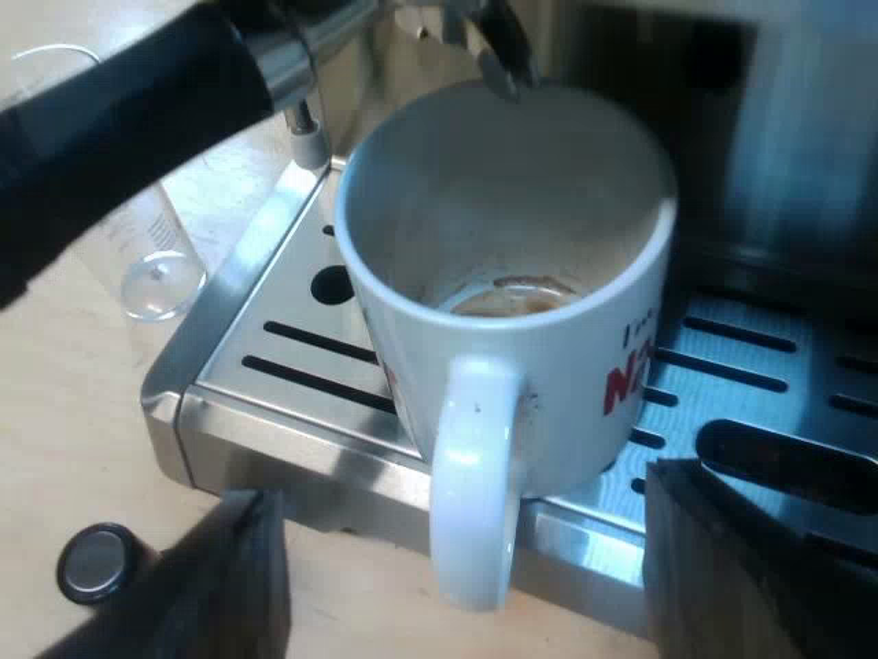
Question: To stop the mug near column 504, row 227 from being pushed sideways into the dark handle near column 84, row 144, which side of the mug near column 504, row 227 should a stopper go on, right or left, as the camera sees it?
Answer: Left.

Question: To bring the mug near column 504, row 227 horizontally closer to the dark handle near column 84, row 144, is moving it rightward in the image the wrong way?
Answer: Yes.

Question: Want the drip tray near column 266, row 394 farther from the image centre? Push it from which side, left or right?
Answer: Right.

Question: Which way should the drip tray near column 266, row 394 be pushed to move it toward the middle of the photo, left or right?
Answer: Right.

